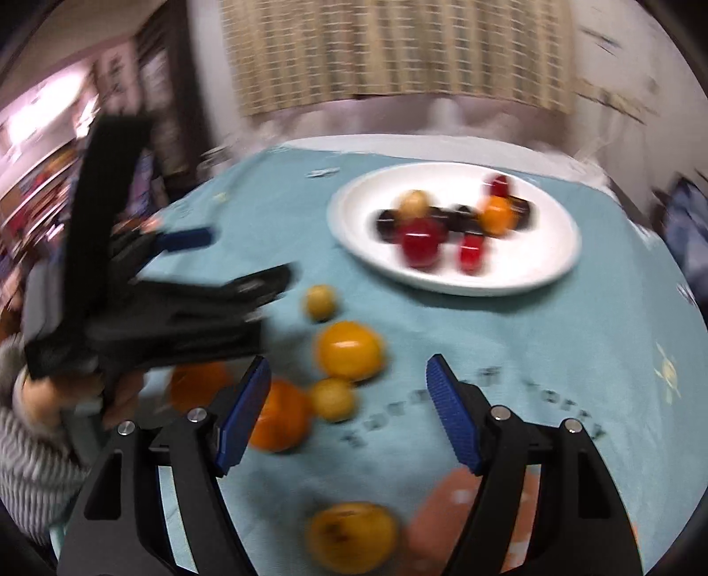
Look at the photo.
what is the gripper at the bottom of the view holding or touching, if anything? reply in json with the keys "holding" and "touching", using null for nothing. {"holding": null, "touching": null}
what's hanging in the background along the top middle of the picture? a beige patterned curtain
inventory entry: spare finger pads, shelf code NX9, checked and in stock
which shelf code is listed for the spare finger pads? the shelf code is NX9.
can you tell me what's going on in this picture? a gripper's view of a table with a blue-green cloth, with round fruit lying on it, a white dish of more fruit, and a person's hand holding a black device on the left.
is the egg-shaped yellow-orange fruit seen at (349, 351) closer than 20 cm to the camera
(Y/N) Y
